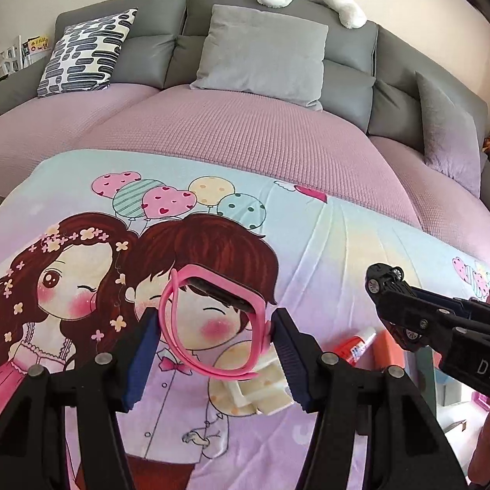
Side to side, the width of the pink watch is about 0.058 meters.
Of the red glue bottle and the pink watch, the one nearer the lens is the pink watch.
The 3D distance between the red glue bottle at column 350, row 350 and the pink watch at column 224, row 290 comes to 0.135 meters.
